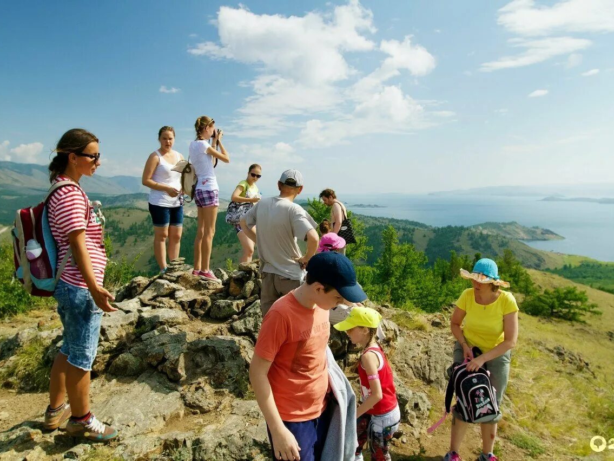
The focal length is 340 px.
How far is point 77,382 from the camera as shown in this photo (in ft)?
10.7

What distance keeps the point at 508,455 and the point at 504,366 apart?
195 cm

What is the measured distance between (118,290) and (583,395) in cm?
1195

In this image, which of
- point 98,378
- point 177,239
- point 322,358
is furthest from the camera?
point 177,239

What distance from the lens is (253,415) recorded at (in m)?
4.45

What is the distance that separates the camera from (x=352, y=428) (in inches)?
112

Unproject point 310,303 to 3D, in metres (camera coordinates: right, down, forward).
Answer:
(0.03, 0.52, 2.42)

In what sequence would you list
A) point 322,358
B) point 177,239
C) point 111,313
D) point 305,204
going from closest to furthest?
point 322,358 < point 111,313 < point 177,239 < point 305,204

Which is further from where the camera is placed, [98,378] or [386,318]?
[386,318]

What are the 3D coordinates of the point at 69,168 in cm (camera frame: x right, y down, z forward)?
(-222, -58, 316)

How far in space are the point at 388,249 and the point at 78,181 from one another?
30636 millimetres

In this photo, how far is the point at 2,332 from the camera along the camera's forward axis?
24.4 ft

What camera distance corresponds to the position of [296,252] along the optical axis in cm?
463

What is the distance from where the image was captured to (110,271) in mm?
12094

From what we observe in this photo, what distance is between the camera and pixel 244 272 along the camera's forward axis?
741 centimetres

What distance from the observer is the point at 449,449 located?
191 inches

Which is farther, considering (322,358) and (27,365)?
(27,365)

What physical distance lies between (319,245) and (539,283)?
77.8 metres

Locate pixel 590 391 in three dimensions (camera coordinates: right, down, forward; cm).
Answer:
(780, 443, 936)

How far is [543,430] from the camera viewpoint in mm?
5946

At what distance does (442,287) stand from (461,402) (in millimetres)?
39826

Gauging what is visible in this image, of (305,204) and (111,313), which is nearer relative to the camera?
(111,313)

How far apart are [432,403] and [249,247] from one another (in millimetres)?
4584
